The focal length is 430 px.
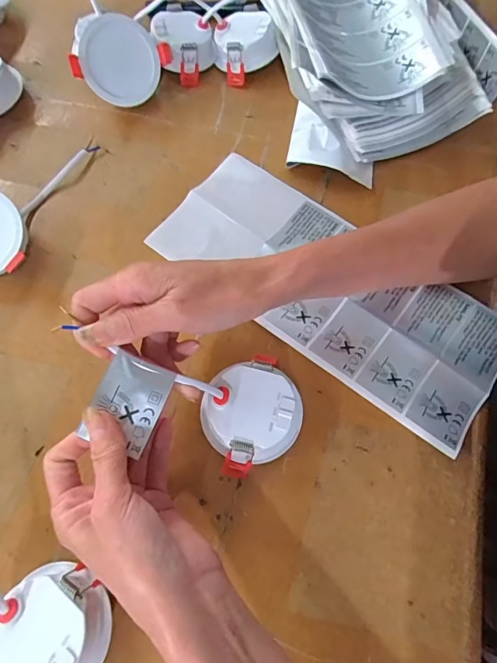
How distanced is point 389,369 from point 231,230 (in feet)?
0.575

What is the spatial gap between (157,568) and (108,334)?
131 millimetres

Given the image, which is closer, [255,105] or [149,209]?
[149,209]

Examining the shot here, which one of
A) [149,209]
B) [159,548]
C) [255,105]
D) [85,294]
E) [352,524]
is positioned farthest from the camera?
[255,105]

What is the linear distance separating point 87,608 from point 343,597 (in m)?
0.158

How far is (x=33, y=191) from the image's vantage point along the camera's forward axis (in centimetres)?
39.2

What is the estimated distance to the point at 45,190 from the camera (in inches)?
15.25

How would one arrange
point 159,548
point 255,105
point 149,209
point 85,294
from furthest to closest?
point 255,105 > point 149,209 > point 85,294 > point 159,548

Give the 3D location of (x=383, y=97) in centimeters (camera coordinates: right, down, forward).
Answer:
(12.1, -21.0, 38.4)

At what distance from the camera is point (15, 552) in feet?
0.934

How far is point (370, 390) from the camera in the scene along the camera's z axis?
1.042 ft

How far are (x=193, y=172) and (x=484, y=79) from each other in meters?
0.294

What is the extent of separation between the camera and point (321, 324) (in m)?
0.345

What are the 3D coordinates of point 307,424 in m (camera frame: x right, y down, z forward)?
(0.044, 0.069, 0.316)

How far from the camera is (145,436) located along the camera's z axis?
264 millimetres

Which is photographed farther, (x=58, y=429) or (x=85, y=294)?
(x=58, y=429)

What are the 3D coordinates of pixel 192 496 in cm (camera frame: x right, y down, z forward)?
(-3.9, 11.5, 29.8)

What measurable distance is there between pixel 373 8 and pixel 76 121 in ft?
1.023

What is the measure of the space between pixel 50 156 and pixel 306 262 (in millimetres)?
286

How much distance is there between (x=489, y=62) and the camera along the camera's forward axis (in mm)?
403

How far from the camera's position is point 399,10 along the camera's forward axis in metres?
0.406

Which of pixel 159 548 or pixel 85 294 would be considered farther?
pixel 85 294

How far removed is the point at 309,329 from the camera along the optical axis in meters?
0.341
